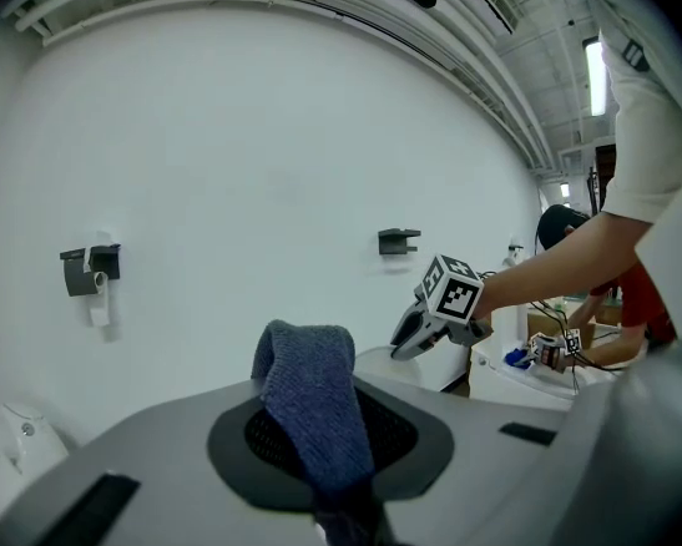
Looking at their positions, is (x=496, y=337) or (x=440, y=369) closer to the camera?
(x=496, y=337)

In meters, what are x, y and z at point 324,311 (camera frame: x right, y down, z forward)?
(-0.060, 0.142, 0.691)

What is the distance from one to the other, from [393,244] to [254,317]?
629mm

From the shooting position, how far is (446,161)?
3.461 feet

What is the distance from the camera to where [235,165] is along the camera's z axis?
525mm

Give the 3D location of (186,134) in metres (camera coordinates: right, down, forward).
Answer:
(-0.509, -0.483, 0.433)

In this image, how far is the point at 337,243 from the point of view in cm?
70.7

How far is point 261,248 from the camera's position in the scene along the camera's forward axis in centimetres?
58.0

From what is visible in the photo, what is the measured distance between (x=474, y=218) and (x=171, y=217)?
1681 mm

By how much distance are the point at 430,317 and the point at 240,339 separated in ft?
1.858

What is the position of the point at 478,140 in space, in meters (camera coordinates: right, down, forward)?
(1.276, -1.222, 1.339)

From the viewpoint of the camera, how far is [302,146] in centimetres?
63.0

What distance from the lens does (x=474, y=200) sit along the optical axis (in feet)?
3.980

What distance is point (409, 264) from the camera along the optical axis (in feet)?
2.915

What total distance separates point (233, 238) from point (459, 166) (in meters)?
1.466

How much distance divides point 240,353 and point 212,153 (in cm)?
68.3

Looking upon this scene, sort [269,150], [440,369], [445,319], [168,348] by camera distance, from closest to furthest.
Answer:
[445,319] < [168,348] < [269,150] < [440,369]

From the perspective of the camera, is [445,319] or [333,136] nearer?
[445,319]

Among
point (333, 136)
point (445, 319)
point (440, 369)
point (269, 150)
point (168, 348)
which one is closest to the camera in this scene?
point (445, 319)

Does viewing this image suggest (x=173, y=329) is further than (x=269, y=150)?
No

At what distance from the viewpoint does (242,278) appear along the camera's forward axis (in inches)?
21.83

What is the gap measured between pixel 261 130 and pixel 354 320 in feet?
2.683

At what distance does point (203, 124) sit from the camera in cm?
45.7
